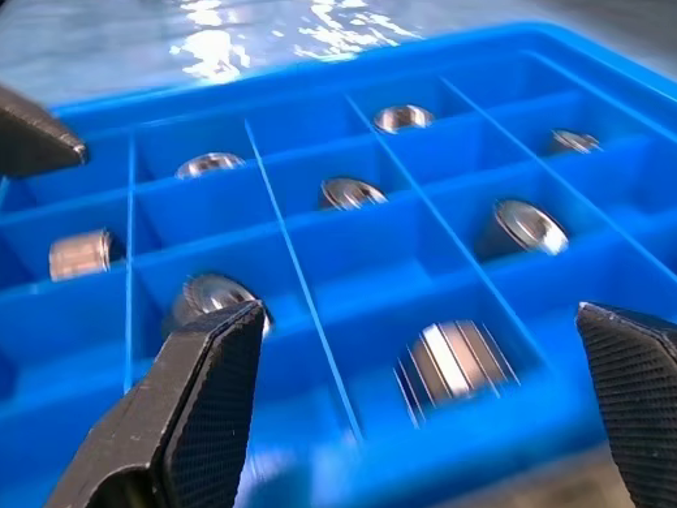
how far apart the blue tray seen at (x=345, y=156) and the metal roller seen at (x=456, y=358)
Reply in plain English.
Measured in 3D, the distance from the blue tray seen at (x=345, y=156) to the metal roller seen at (x=456, y=358) is 11.9 centimetres.

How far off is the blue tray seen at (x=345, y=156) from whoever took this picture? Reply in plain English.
The estimated depth of the blue tray seen at (x=345, y=156) from the camera is 23.4 centimetres.

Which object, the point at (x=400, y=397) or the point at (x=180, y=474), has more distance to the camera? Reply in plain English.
Of the point at (x=400, y=397) and the point at (x=180, y=474), the camera is farther from the point at (x=400, y=397).

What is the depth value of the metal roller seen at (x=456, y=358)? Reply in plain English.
From the viewpoint of this photo, the metal roller seen at (x=456, y=358) is 14.5 centimetres away.

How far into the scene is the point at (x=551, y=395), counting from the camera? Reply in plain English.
The image puts the point at (x=551, y=395) at a depth of 10.6 centimetres.

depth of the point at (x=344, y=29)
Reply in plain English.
The point at (x=344, y=29) lies at roughly 48.8 centimetres from the camera.

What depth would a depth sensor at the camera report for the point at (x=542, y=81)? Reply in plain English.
Measured from the camera, the point at (x=542, y=81) is 27.2 centimetres away.

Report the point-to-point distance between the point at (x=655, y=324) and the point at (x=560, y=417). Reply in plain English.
The distance from the point at (x=655, y=324) to the point at (x=560, y=417) is 3.2 centimetres.

